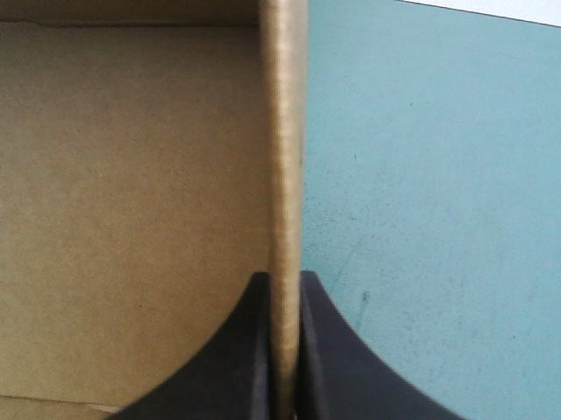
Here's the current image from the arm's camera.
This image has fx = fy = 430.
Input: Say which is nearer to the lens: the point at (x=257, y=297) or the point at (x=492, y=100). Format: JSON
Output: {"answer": "point at (x=257, y=297)"}
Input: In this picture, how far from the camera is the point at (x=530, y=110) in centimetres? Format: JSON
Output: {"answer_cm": 46.7}
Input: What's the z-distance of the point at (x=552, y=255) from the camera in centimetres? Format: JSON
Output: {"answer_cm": 41.4}
